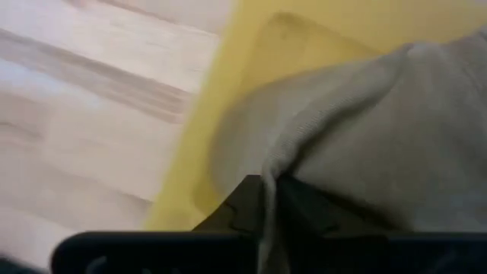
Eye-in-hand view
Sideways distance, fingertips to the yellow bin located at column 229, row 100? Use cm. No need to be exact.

2 cm to the left

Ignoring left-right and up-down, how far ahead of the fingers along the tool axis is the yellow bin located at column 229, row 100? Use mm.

87 mm

